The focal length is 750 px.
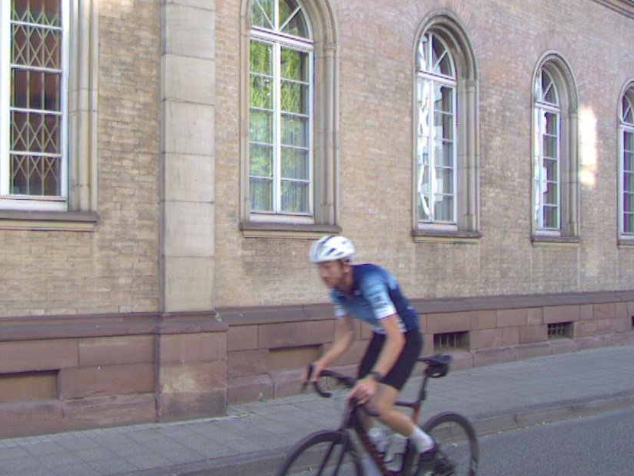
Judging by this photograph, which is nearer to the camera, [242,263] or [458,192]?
[242,263]

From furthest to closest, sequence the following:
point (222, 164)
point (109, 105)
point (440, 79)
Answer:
point (440, 79)
point (222, 164)
point (109, 105)

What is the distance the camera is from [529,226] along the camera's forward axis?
12686mm

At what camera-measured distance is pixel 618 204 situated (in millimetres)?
15842

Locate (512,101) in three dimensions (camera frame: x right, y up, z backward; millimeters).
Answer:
(2836, 1959, -12075)

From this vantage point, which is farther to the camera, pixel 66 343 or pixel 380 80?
pixel 380 80

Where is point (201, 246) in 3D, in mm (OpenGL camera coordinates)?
(-1092, -82, -7028)

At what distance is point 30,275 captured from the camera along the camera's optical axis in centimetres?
608

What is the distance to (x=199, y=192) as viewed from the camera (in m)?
7.00

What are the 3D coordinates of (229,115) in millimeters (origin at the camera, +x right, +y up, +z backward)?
(-922, 1223, -7795)

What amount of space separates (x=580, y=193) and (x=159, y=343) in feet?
30.4

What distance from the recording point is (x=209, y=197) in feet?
24.8

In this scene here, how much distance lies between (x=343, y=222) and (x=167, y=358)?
127 inches

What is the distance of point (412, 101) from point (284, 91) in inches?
83.6

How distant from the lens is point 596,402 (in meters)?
9.14

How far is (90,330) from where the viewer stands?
247 inches

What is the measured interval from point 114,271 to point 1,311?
107cm

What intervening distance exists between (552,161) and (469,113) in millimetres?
2861

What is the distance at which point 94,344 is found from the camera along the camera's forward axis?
20.7ft

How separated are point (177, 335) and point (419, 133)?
530cm

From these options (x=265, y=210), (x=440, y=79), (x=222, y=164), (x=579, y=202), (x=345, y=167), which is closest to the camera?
(x=222, y=164)

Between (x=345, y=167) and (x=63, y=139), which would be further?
(x=345, y=167)

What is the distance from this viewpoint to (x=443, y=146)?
37.1 feet
